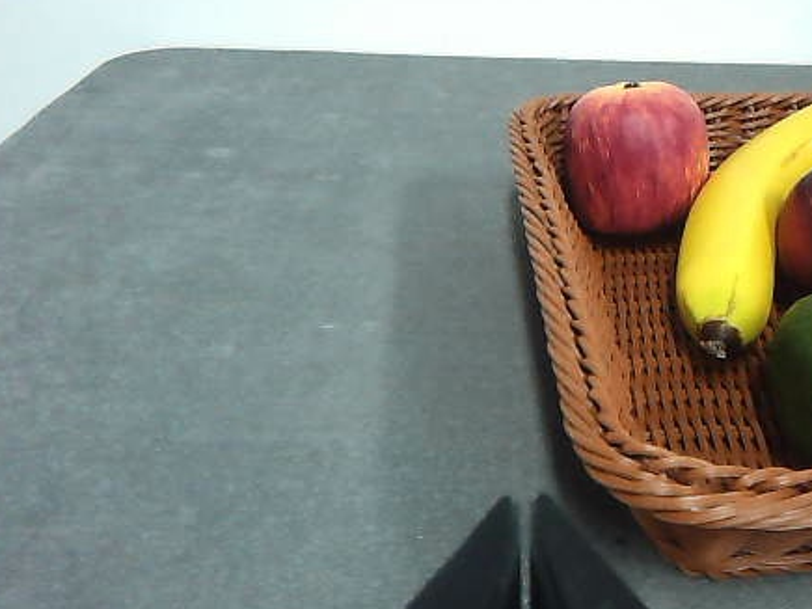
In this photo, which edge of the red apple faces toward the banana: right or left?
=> Right.
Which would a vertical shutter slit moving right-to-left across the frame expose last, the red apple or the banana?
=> The red apple.
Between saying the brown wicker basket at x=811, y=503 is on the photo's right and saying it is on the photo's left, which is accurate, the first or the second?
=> The first.
